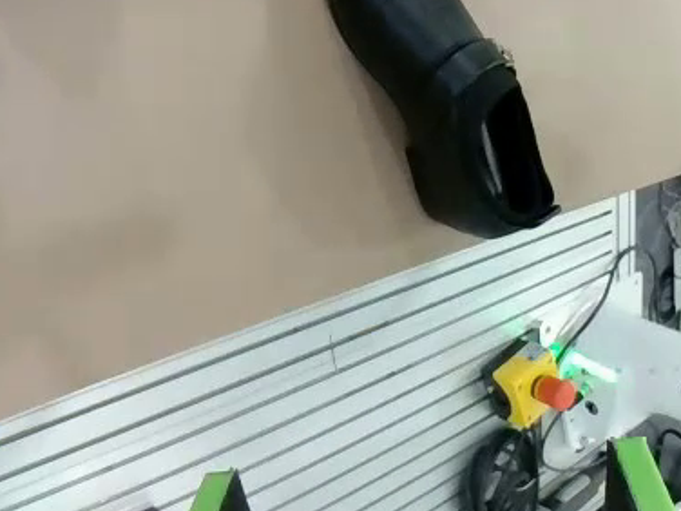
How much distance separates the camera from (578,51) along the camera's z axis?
589mm

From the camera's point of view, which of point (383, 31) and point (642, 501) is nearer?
point (642, 501)

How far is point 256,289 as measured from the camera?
17.24 inches

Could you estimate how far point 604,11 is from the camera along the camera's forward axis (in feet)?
1.981

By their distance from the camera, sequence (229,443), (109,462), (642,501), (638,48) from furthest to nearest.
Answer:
1. (638,48)
2. (229,443)
3. (109,462)
4. (642,501)

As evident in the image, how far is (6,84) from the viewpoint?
0.331 metres

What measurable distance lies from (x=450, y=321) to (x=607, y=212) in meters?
0.315

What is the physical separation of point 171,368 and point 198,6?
0.309 meters

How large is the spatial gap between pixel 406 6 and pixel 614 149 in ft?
1.129

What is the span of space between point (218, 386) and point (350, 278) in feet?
0.620

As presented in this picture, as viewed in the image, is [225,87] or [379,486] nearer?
[225,87]

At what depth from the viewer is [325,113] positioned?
448 mm

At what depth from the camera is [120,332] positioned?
1.278 feet

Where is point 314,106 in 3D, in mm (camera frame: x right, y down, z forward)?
(-19, -102, 442)

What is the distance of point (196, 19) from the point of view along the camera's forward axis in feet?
1.273

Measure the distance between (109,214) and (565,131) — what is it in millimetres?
421

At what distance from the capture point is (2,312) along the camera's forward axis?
347mm

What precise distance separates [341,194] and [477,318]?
1.143ft

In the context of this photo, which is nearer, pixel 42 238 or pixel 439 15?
pixel 42 238

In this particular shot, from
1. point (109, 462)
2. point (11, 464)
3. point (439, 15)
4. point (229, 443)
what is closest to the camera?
point (439, 15)

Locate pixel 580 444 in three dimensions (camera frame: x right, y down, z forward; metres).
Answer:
(0.329, 0.262, 0.841)

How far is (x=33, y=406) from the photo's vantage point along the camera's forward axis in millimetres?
363

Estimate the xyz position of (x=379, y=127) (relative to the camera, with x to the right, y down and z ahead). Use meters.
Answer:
(0.027, -0.093, 0.474)
